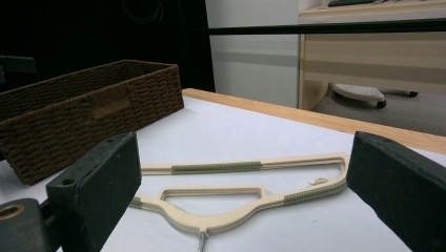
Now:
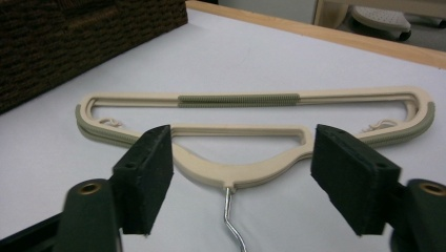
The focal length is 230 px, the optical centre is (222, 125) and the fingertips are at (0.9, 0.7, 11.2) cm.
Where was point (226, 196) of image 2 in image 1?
[200, 240]
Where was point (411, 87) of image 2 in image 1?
[342, 153]
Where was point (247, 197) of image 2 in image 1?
[218, 241]
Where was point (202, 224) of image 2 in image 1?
out of view
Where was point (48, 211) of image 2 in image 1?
out of view
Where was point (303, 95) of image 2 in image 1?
[264, 162]
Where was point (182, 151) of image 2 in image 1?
[171, 207]
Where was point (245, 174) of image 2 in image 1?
[215, 222]
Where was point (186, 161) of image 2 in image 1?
[173, 213]
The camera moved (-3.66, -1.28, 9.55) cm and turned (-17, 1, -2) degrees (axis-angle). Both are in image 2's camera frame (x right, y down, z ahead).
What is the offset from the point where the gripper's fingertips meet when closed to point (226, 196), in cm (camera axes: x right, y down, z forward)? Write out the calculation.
Match in image 1: (200, 240)
Lens distortion: small
With the camera's turn undone = (200, 240) rotated by (17, -1, 2) degrees = (196, 163)
Disparity in y = 163 - 196 = -33 px
Pixels from centre = 163 - 125 = 38 px
Depth = (focal length · move down - pixels from centre · move ahead) / disparity = (230 · (-1.28) - 38 · 9.55) / (-33) = (-294.4 - 362.9) / (-33) = -657.3 / (-33) = 19.9 cm
Right of the camera = (x - centre x) · depth / focal length = (226 - 222) · 19.9 / 230 = 0.3 cm
Down from the camera = (y - centre y) · depth / focal length = (196 - 125) · 19.9 / 230 = 6.1 cm
Offset = (right, down, depth) - fingertips = (0.3, 6.1, 19.9) - (0.9, 0.7, 11.2) = (-0.6, 5.4, 8.7) cm
Is that point where the fingertips would close? no
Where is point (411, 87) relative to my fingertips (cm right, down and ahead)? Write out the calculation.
Match in image 1: (342, 153)
Lens distortion: small
With the camera's turn undone = (342, 153) rotated by (17, -1, 2) degrees = (338, 88)
Disparity in x = 338 - 411 = -73 px
Pixels from centre = 338 - 222 = 116 px
Depth = (focal length · move right - pixels from centre · move ahead) / disparity = (230 · (-3.66) - 116 · 9.55) / (-73) = (-841.8 - 1107.8) / (-73) = -1949.6 / (-73) = 26.7 cm
Right of the camera ≈ 22.3 cm
Down from the camera ≈ -4.5 cm
Offset = (right, down, depth) - fingertips = (22.3, -4.5, 26.7) - (0.9, 0.7, 11.2) = (21.4, -5.2, 15.5) cm
Is that point where the fingertips would close? no
